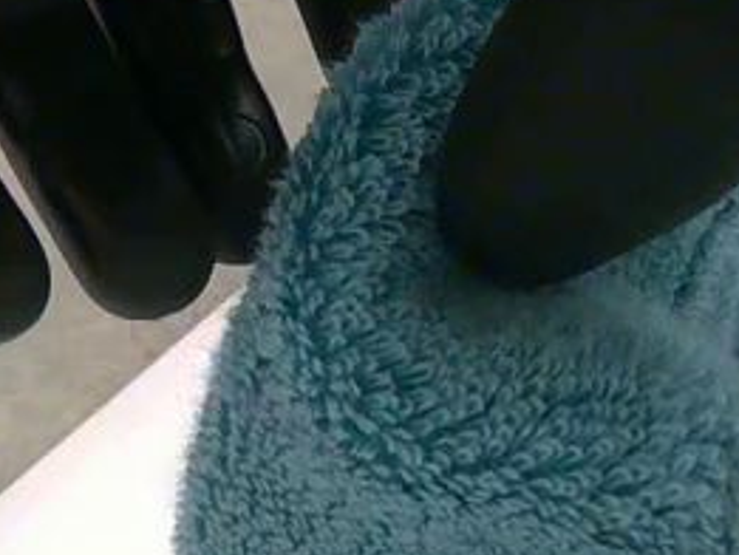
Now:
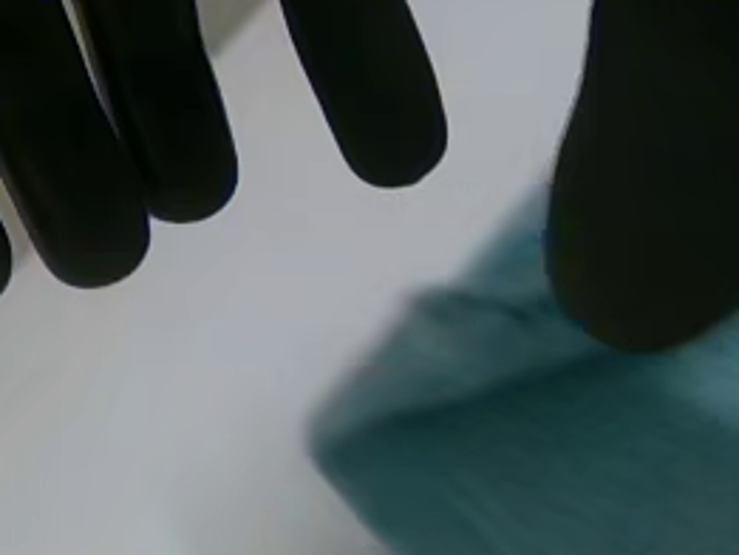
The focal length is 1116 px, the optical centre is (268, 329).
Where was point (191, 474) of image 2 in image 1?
out of view
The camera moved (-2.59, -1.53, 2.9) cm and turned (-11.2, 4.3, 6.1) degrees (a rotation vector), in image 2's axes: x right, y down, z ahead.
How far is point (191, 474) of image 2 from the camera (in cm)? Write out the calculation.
In image 1: out of view, so can't triangulate
Estimated depth ≈ 35.3 cm
